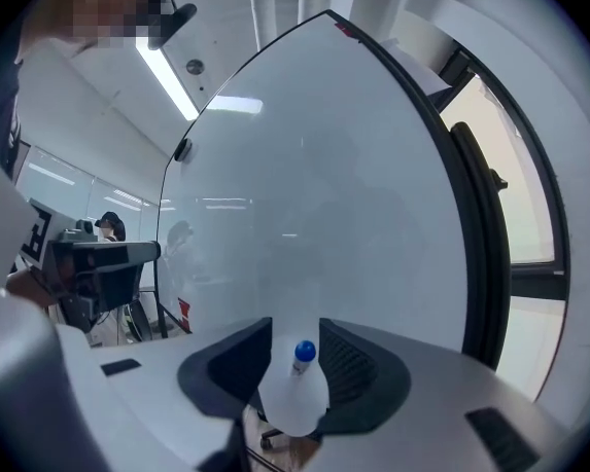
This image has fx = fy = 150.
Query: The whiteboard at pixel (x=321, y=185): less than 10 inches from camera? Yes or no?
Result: yes
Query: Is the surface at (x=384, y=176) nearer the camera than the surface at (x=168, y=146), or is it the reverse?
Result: surface at (x=384, y=176)
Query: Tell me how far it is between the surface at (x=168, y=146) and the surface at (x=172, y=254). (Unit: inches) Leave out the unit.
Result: 130.8
